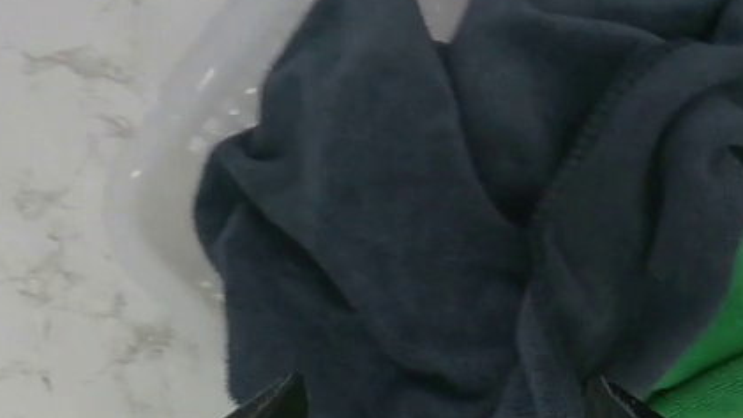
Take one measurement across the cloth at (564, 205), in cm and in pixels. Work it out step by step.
Physical size ~ 18.5 cm
Edges: (308, 17), (713, 314)
Apparent size = sqrt((713 - 308)**2 + (314 - 17)**2) = 502 px
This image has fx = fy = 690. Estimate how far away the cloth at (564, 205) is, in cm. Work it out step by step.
Distance from the camera = focal length * physical size / apparent size = 690 * 18.5 / 502 = 25.4 cm
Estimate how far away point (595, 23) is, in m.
0.23
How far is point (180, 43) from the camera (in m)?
0.37
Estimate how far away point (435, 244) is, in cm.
25.1
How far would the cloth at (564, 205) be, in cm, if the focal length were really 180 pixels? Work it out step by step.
Distance from the camera = focal length * physical size / apparent size = 180 * 18.5 / 502 = 6.6 cm
